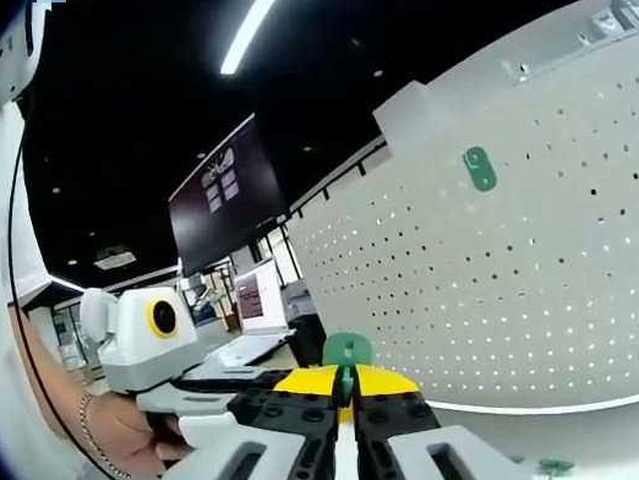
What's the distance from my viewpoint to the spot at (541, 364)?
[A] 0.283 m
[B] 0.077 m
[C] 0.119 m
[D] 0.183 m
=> D
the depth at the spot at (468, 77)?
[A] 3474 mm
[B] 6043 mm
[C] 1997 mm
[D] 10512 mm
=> C
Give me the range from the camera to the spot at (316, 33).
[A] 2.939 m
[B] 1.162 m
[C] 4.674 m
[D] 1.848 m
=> D
